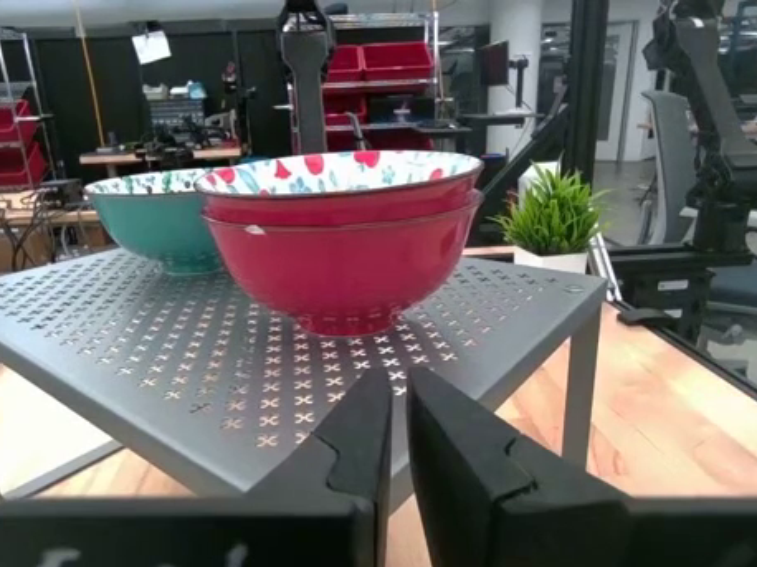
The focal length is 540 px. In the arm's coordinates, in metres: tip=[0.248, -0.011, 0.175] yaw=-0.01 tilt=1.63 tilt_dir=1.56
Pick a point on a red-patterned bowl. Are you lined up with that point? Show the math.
Red-patterned bowl: at (304, 197)
Going straight down, the gripper lands at: (401, 538)
Offset right in the image ≈ -0.025 m
Offset up in the image ≈ 0.079 m
Image right, in the arm's axes = (cos(yaw), sin(yaw)) = (cos(-0.01), sin(-0.01)) = (1.000, -0.010)
Image up, in the arm's axes = (-sin(yaw), cos(yaw)) = (0.010, 1.000)
Move = offset right · image right + offset up · image up = -0.025 · (1.000, -0.010) + 0.079 · (0.010, 1.000) = (-0.024, 0.079) m
New position = tip + move = (0.248, -0.011) + (-0.024, 0.079) = (0.224, 0.068) m
Distance to move = √((-0.024)² + 0.079²) = 0.083 m
Lined up (within 0.02 m)? 0.083 ≥ 0.02, so no
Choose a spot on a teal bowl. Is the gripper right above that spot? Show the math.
Teal bowl: at (146, 204)
Going straight down, the gripper lands at: (401, 538)
Offset right in the image ≈ -0.119 m
Offset up in the image ≈ 0.186 m
Image right, in the arm's axes = (cos(yaw), sin(yaw)) = (cos(-0.01), sin(-0.01)) = (1.000, -0.010)
Image up, in the arm's axes = (-sin(yaw), cos(yaw)) = (0.010, 1.000)
Move = offset right · image right + offset up · image up = -0.119 · (1.000, -0.010) + 0.186 · (0.010, 1.000) = (-0.117, 0.187) m
New position = tip + move = (0.248, -0.011) + (-0.117, 0.187) = (0.131, 0.176) m
Distance to move = √((-0.117)² + 0.187²) = 0.221 m
Lined up (within 0.02 m)? 0.221 ≥ 0.02, so no
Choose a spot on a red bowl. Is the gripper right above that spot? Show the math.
Red bowl: at (338, 275)
Going straight down, the gripper lands at: (401, 538)
Offset right in the image ≈ -0.015 m
Offset up in the image ≈ 0.083 m
Image right, in the arm's axes = (cos(yaw), sin(yaw)) = (cos(-0.01), sin(-0.01)) = (1.000, -0.010)
Image up, in the arm's axes = (-sin(yaw), cos(yaw)) = (0.010, 1.000)
Move = offset right · image right + offset up · image up = -0.015 · (1.000, -0.010) + 0.083 · (0.010, 1.000) = (-0.014, 0.083) m
New position = tip + move = (0.248, -0.011) + (-0.014, 0.083) = (0.234, 0.072) m
Distance to move = √((-0.014)² + 0.083²) = 0.084 m
Lined up (within 0.02 m)? 0.084 ≥ 0.02, so no
